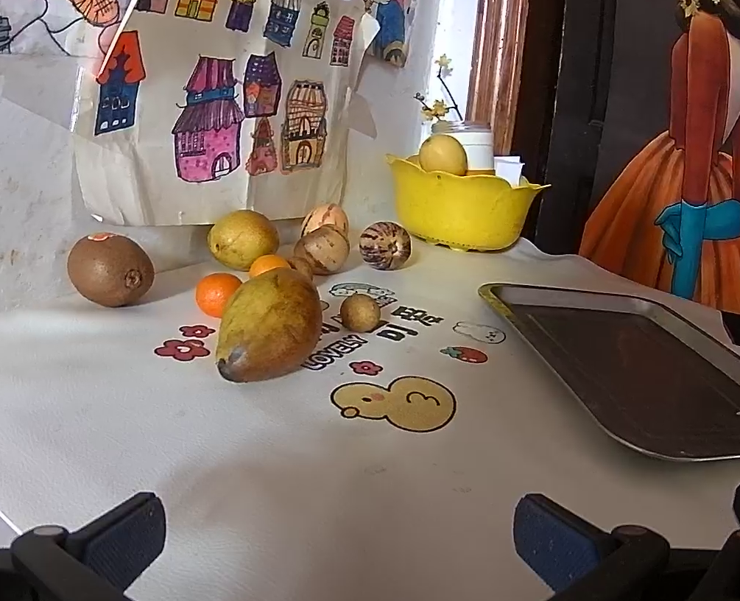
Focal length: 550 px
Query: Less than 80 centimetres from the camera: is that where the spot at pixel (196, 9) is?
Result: yes
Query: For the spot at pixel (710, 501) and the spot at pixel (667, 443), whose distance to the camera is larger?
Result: the spot at pixel (667, 443)
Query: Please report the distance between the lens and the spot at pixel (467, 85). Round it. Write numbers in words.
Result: seventy-eight centimetres
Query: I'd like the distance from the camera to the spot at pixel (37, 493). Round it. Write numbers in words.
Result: sixteen centimetres
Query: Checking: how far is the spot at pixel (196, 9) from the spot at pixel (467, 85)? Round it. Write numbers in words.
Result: forty-nine centimetres
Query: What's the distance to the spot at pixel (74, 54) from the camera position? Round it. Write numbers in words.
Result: thirty-one centimetres
